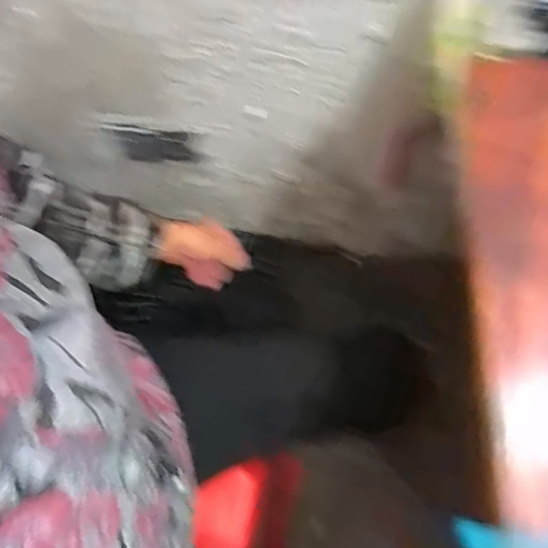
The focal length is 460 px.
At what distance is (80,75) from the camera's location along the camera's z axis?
2.658 ft

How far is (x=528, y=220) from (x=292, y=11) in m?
0.499

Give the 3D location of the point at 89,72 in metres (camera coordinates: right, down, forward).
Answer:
(-0.327, -0.358, 0.809)

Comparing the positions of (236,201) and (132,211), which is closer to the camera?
(132,211)

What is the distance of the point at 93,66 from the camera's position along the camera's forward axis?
0.800 m

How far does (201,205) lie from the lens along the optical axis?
111.0 centimetres

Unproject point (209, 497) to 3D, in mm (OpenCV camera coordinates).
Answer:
(-74, 255, 521)

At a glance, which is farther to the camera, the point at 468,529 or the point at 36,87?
the point at 36,87

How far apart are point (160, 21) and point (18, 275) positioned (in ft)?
2.099

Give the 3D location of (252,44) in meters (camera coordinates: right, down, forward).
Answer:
(-0.034, -0.372, 0.740)

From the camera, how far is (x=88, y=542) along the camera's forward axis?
223mm

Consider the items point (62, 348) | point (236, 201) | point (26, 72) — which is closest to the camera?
point (62, 348)

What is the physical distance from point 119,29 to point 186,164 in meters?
0.323

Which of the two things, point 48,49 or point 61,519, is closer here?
point 61,519

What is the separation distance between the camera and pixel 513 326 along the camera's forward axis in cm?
32.4

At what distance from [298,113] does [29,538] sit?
75.2 cm

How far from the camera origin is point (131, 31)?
74.7 centimetres

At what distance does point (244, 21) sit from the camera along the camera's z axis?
70.7 centimetres

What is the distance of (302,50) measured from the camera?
728 millimetres

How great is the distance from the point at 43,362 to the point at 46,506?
67 mm

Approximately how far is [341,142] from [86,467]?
2.344 ft

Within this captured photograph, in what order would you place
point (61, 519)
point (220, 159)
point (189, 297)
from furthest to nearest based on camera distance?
point (220, 159) > point (189, 297) > point (61, 519)

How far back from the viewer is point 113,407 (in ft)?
0.813
